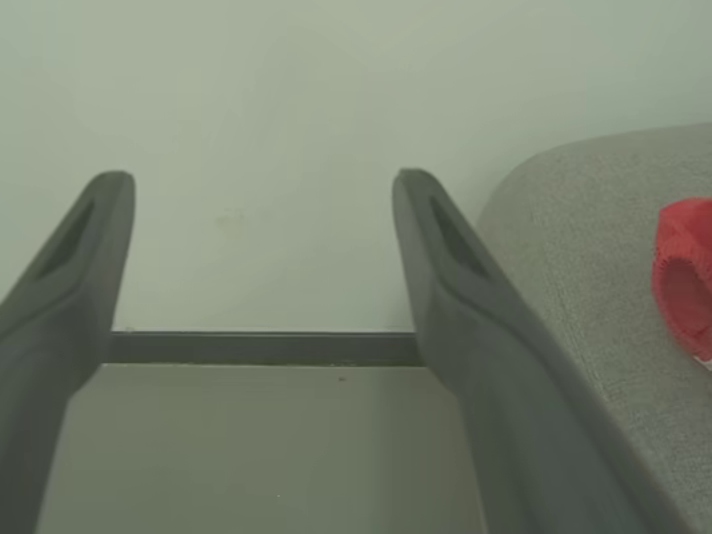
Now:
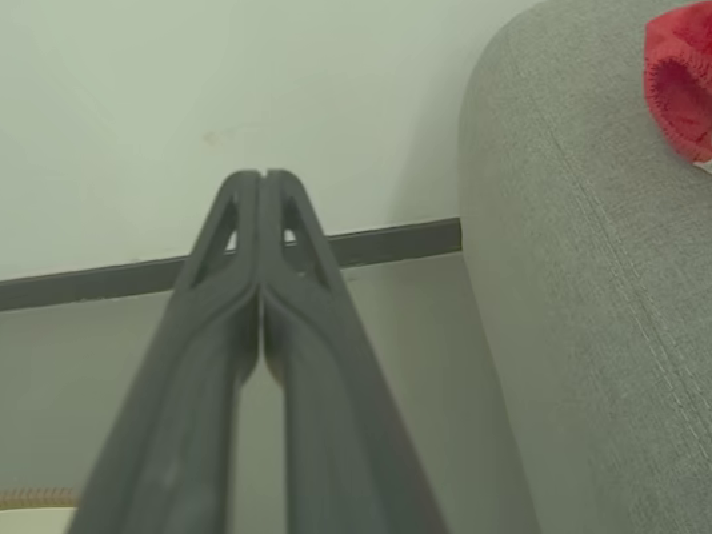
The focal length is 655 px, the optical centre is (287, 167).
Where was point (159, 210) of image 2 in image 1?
[160, 281]
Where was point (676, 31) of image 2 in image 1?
[688, 225]
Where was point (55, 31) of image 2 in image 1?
[89, 104]
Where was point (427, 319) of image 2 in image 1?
[415, 433]
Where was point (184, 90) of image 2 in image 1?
[205, 175]
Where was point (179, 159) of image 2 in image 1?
[190, 238]
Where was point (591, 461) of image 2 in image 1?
out of view
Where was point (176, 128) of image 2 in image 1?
[191, 209]
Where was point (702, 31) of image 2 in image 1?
out of view
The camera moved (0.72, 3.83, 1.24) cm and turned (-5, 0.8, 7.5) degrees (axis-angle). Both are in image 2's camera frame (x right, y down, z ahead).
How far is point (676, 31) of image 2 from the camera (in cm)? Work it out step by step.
Match in image 1: (688, 225)
Lens distortion: small
Without the rotation = (688, 225) rotated by (5, -0.8, -7.5) degrees = (676, 116)
Shift in y = 116 − 31 = 85 px
Pixels from centre = 116 − 167 = -51 px
Depth = (focal length × move down − pixels from centre × move ahead) / shift = (655 × 3.83 − (-51) × 1.24) / 85 = (2508.65 − (-63.24)) / 85 = 2571.89 / 85 = 30.3 cm
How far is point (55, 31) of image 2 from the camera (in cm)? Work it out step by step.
Match in image 1: (89, 104)
Lens distortion: small
Without the rotation = (89, 104) rotated by (5, -0.8, -7.5) degrees = (66, 73)
Shift in y = 73 − 31 = 42 px
Pixels from centre = 73 − 167 = -94 px
Depth = (focal length × move down − pixels from centre × move ahead) / shift = (655 × 3.83 − (-94) × 1.24) / 42 = (2508.65 − (-116.56)) / 42 = 2625.21 / 42 = 62.5 cm
